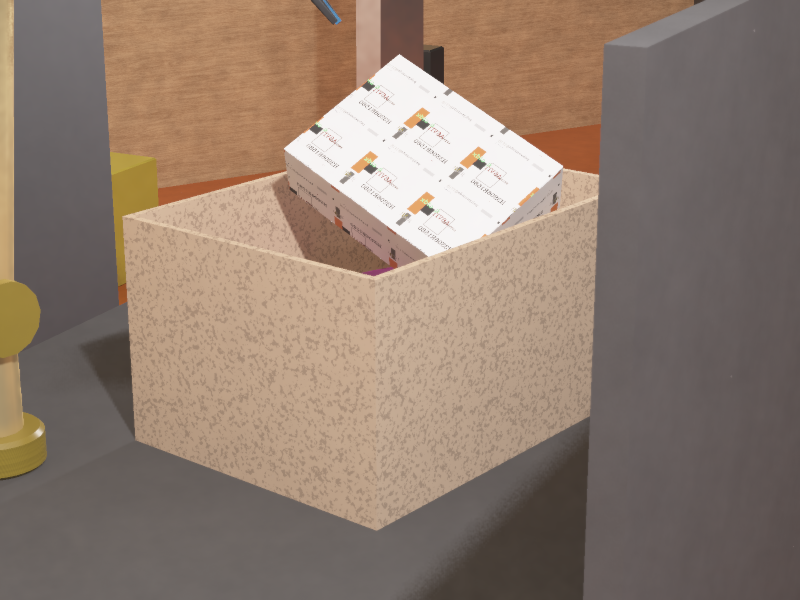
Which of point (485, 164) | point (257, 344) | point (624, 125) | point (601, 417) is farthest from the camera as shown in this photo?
point (485, 164)

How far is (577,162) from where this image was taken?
531.4 centimetres

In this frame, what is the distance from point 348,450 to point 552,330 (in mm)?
259

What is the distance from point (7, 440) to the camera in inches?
57.84

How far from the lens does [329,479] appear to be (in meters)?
1.397

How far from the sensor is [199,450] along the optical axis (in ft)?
4.920

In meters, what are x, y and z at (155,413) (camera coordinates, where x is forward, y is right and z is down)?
(1.527, -0.227, 0.105)

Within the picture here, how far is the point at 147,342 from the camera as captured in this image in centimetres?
150.9

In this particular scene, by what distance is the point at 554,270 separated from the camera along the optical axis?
4.947ft

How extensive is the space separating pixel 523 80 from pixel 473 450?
4274 millimetres

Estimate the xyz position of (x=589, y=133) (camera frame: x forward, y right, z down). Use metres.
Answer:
(5.714, 0.659, -0.579)

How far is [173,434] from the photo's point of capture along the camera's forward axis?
4.980 ft

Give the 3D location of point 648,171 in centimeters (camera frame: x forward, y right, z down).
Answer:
(74.4, 11.3, -5.8)

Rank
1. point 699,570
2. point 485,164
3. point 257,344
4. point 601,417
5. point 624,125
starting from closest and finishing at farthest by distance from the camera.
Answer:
point 624,125 < point 601,417 < point 699,570 < point 257,344 < point 485,164

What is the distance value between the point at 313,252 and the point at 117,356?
0.255m

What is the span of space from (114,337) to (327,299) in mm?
550

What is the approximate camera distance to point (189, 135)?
5.019 m

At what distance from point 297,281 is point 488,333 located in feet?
0.617

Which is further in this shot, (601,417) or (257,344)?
(257,344)

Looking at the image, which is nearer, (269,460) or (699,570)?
(699,570)

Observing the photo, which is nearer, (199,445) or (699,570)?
(699,570)

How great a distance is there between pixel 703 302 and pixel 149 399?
2.564 ft

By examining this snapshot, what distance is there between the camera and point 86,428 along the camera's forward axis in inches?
62.37
